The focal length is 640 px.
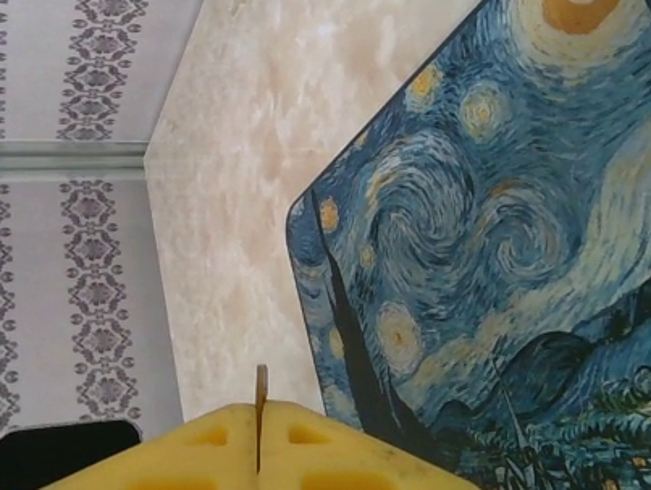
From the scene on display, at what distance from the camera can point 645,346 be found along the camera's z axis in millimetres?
133

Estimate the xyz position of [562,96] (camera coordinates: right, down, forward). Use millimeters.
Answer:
(52, -33, 144)

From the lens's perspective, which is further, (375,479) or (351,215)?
(351,215)

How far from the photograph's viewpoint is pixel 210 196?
579 mm

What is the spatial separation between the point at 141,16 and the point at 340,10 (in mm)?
341

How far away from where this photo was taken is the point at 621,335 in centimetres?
13.7

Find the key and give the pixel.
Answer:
[260,387]

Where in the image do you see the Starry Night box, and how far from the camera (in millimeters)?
(516, 270), 160 millimeters

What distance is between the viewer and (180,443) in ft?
0.257

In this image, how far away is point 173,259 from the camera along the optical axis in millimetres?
702

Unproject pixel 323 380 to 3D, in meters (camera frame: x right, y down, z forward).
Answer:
(-0.001, 0.052, 0.251)

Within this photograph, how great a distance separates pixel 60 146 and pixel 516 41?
758 millimetres

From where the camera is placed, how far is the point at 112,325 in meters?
0.770

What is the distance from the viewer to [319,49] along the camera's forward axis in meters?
0.386

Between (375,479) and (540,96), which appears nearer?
(375,479)

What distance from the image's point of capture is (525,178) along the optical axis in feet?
0.508

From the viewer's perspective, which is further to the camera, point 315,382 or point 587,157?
point 315,382

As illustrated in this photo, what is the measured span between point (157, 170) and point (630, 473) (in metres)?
0.678

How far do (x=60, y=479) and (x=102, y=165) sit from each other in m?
0.715
